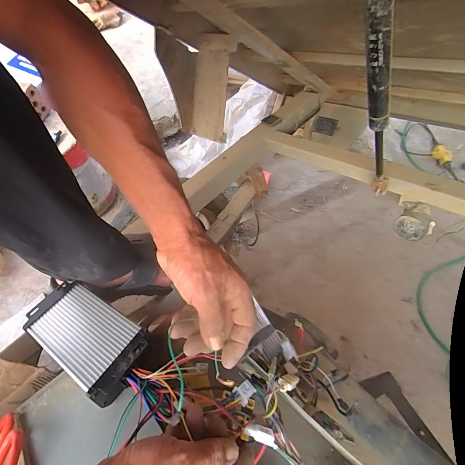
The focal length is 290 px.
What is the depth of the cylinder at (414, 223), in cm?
50.1
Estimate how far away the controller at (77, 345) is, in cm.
37.6
